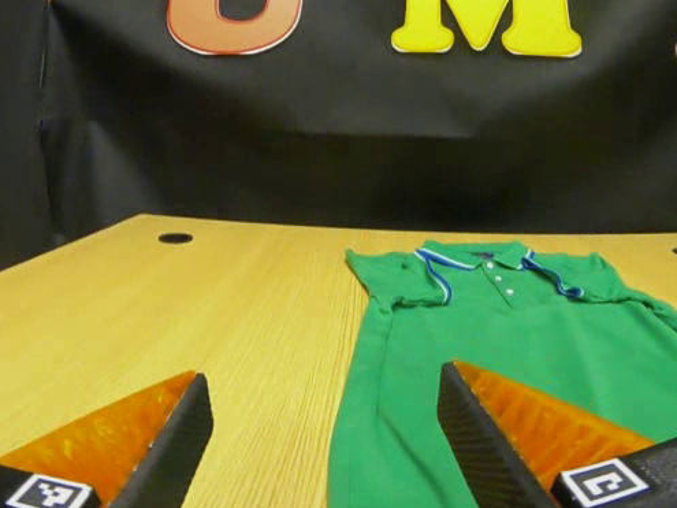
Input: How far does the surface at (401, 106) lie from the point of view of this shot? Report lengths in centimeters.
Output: 70.1 centimeters
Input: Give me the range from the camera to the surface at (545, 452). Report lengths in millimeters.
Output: 94 millimeters
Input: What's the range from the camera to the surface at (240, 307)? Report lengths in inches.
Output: 17.5 inches
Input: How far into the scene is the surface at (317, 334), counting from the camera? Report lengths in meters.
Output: 0.401 meters
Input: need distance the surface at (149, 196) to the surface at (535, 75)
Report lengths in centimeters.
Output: 77.5 centimeters
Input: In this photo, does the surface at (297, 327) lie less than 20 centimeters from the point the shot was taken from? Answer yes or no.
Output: no
